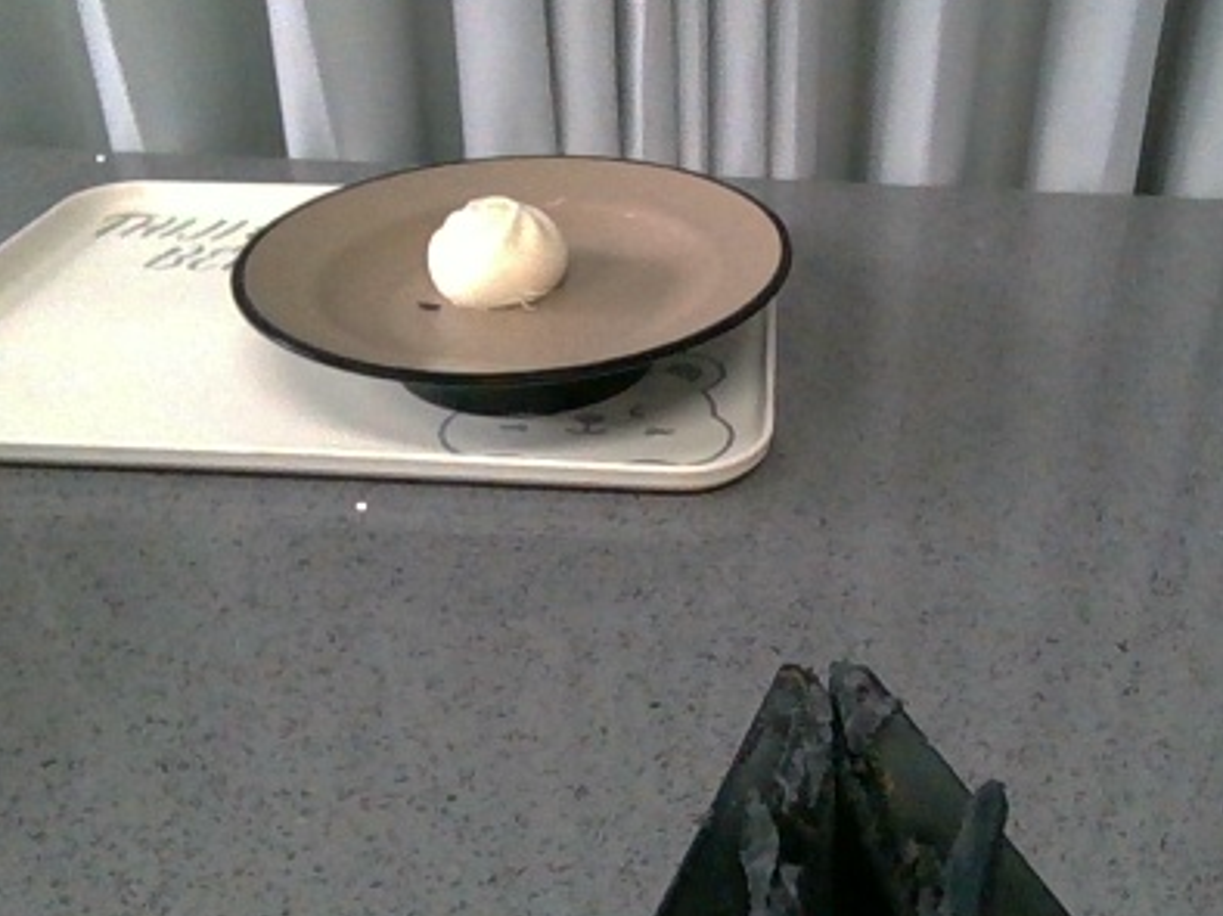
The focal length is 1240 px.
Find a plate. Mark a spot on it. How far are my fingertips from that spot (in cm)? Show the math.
Where the fingertips would meet: at (790, 695), depth ≈ 10.0 cm
Plate: at (675, 256), depth ≈ 54.2 cm
Ahead = object depth − fingertip depth = 54.2 − 10.0 = 44.2 cm
Right of the fingertips ≈ -1.6 cm
Down from the fingertips ≈ -9.3 cm
Distance = √(ahead² + right² + down²) = √(44.2² + (-1.6)² + (-9.3)²) = 45.2 cm
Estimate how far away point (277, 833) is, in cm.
30.6
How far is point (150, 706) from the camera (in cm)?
34.4
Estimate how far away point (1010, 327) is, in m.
0.560
